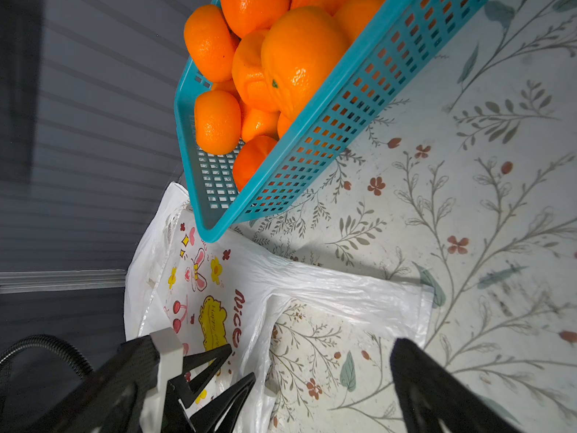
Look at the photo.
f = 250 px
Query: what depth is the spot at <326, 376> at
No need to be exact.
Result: 0.25 m
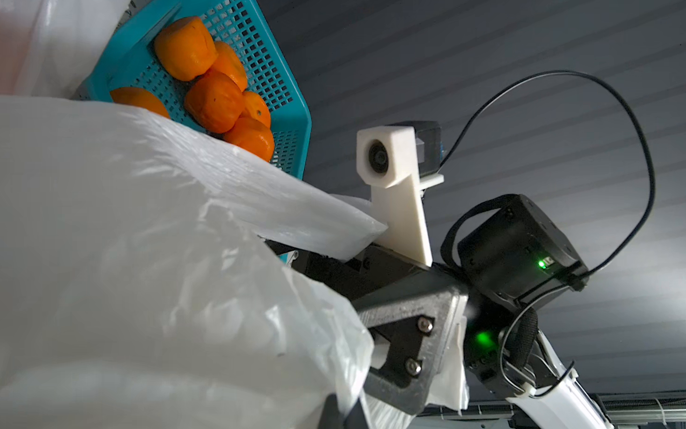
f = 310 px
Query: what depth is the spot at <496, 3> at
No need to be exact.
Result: 0.55 m
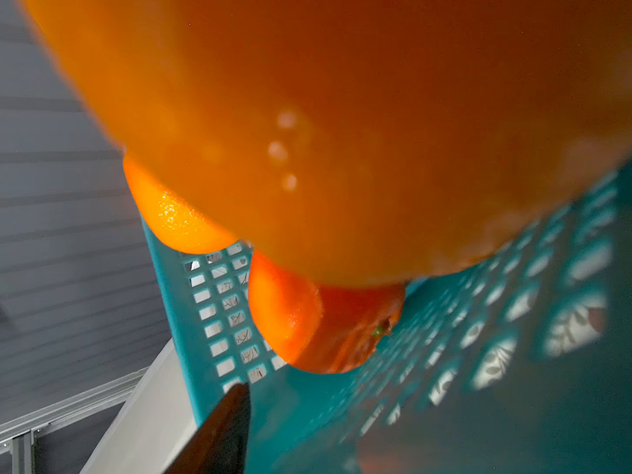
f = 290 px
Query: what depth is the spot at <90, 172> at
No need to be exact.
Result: 0.34 m
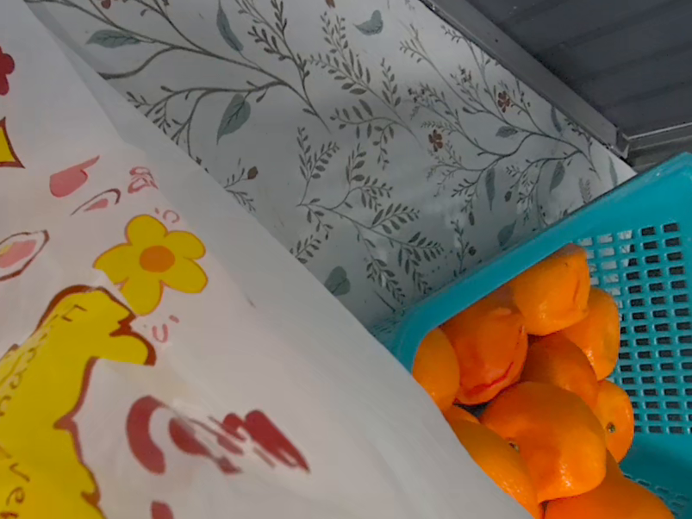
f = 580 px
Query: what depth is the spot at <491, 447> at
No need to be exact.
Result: 0.35 m
